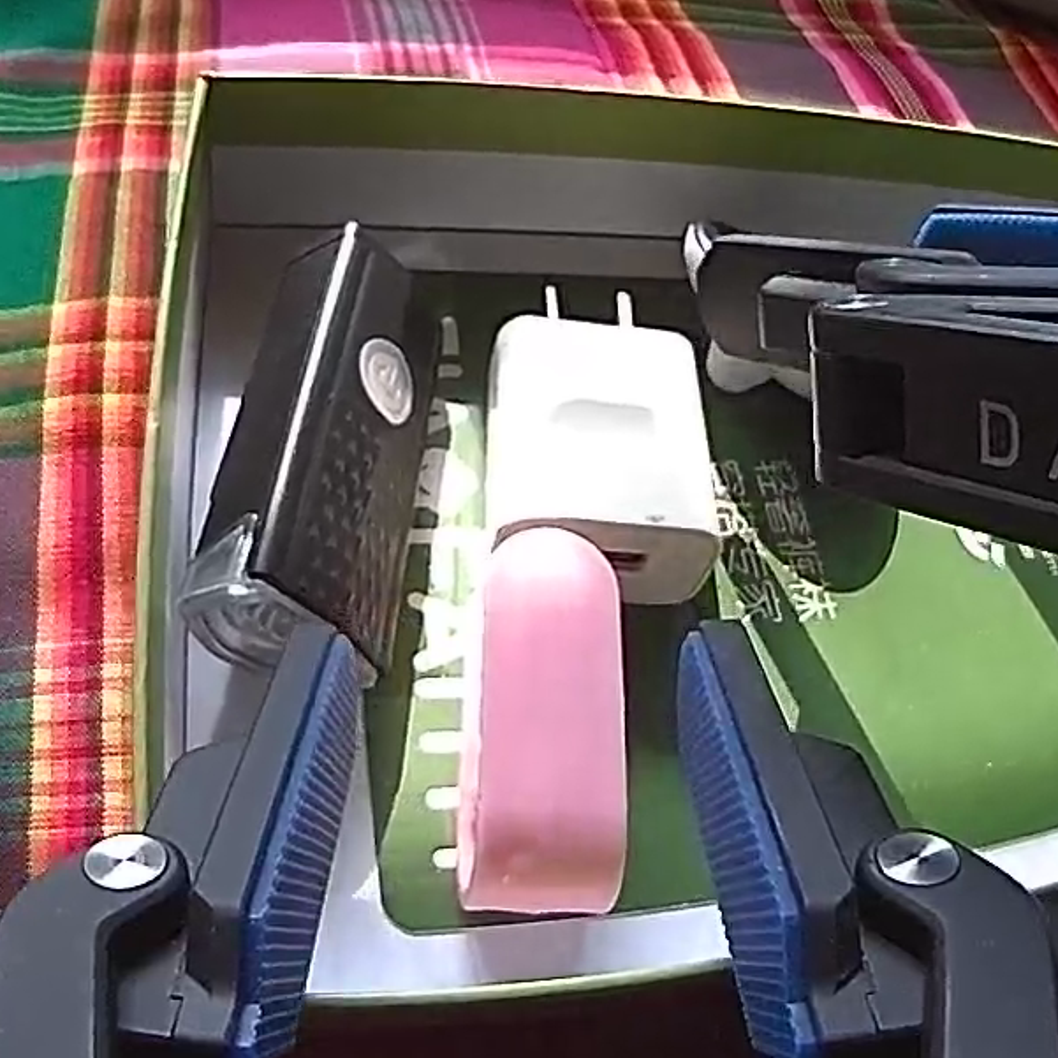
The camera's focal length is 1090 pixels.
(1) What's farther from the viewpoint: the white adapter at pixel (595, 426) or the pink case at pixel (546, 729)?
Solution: The white adapter.
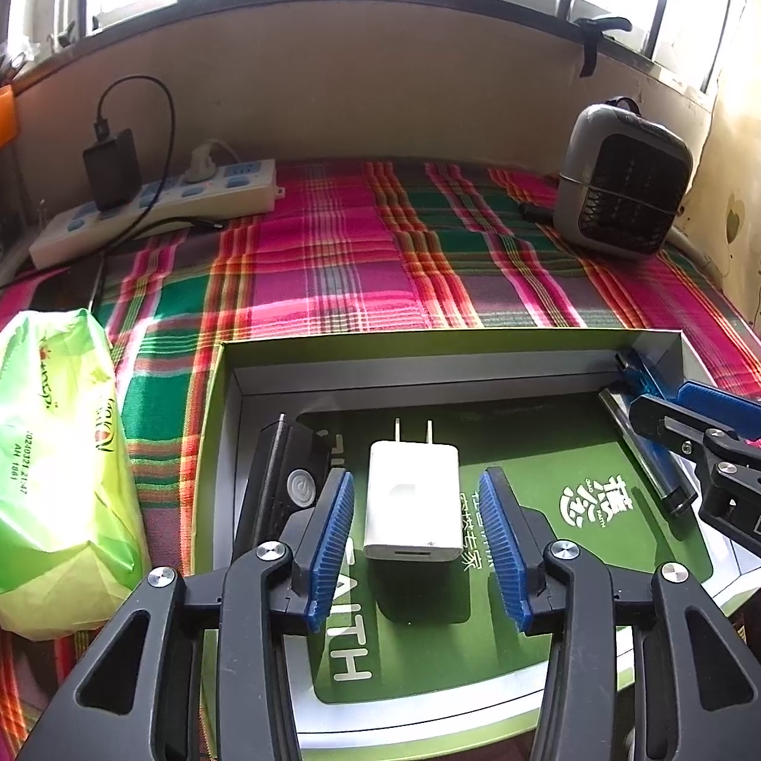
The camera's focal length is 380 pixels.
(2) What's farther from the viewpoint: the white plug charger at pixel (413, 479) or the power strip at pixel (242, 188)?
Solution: The power strip.
